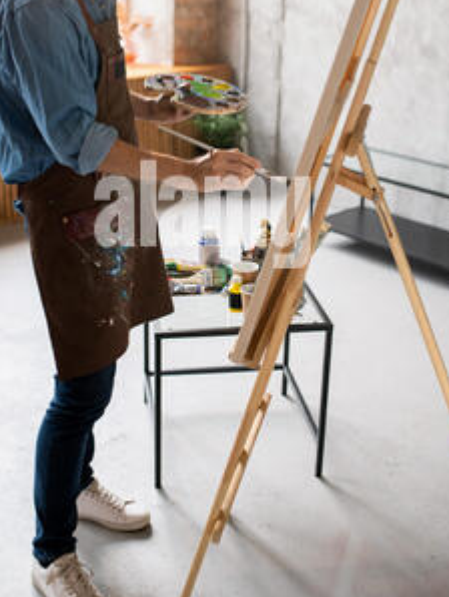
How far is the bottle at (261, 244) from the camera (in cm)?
293.0
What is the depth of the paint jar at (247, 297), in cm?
256.3
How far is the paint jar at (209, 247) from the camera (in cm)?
290.8
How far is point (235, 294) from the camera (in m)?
2.654
